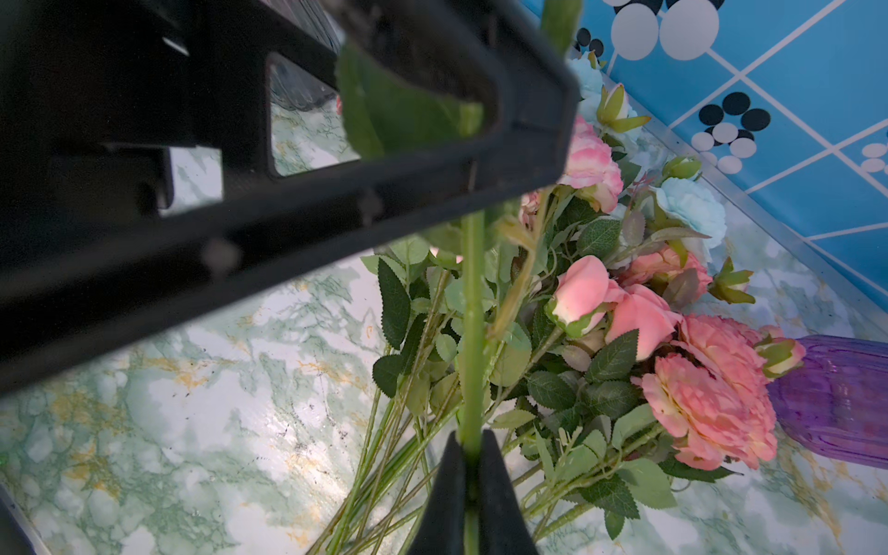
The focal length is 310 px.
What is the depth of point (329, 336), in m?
0.32
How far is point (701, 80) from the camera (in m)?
0.35
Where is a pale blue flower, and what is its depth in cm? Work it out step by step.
Pixel: (686, 199)
Endpoints: (683, 221), (709, 191)
Size in pixels = sqrt((709 - 683)^2 + (221 - 191)^2) = 40 px
Real size: about 3.1 cm
Depth = focal length * real size / size in pixels = 310 * 3.1 / 40 = 24.0 cm
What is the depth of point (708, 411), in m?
0.21
